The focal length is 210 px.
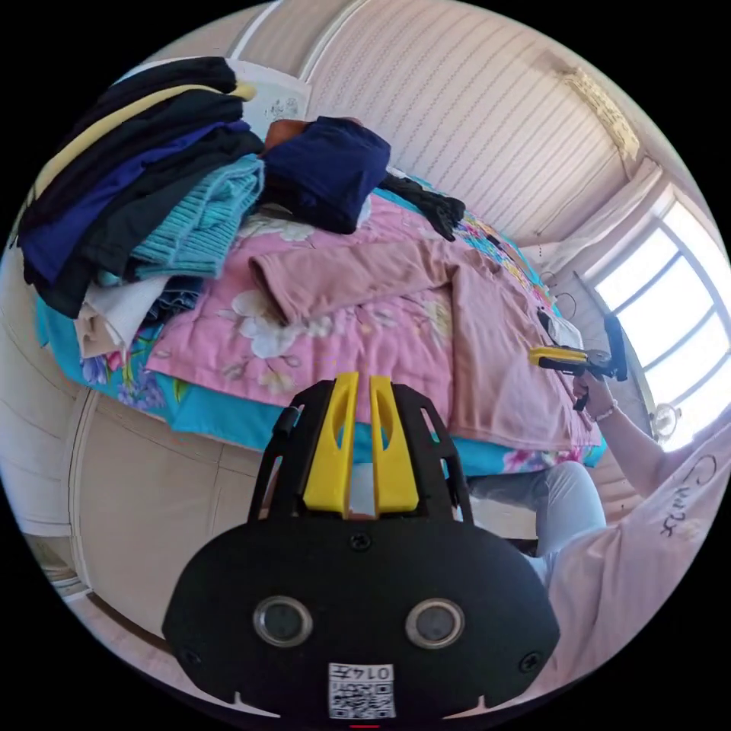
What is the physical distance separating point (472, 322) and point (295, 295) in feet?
1.327

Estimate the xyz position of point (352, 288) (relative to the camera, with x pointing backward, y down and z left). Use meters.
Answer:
(-0.349, -0.144, 0.026)

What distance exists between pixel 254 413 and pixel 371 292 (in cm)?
27.6

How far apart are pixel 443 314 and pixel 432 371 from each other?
16.5cm

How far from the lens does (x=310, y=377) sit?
0.896 feet

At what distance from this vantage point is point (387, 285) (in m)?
0.393

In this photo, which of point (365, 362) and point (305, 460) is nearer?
point (305, 460)

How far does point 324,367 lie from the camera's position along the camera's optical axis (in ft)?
0.932

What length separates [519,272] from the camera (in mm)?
1157

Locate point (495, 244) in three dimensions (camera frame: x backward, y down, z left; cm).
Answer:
(-116.8, -88.4, -88.0)

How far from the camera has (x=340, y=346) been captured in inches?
11.93

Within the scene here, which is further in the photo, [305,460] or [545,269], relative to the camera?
[545,269]

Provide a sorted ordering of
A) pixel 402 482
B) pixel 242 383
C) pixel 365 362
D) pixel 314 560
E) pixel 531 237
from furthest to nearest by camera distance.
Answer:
pixel 531 237 > pixel 365 362 > pixel 242 383 > pixel 402 482 > pixel 314 560

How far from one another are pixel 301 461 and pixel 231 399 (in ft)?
0.767

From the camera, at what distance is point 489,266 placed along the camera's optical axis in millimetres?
733

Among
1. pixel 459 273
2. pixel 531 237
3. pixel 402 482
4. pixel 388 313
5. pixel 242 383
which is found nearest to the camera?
pixel 402 482

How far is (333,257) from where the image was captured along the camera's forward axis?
36.8 cm

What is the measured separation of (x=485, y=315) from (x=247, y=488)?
95.1 centimetres

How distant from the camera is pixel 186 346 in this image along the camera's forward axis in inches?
8.50

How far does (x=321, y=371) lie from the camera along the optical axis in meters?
0.281

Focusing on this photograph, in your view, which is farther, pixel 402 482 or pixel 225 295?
pixel 225 295

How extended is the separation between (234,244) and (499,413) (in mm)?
595

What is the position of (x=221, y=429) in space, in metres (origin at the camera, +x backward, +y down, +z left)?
(-0.256, 0.080, 0.209)
